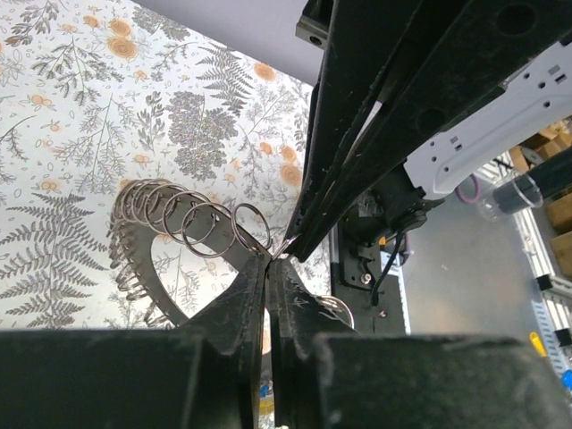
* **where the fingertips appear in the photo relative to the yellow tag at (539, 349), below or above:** above
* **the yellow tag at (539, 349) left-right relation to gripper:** right
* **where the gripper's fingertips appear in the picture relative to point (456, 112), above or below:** below
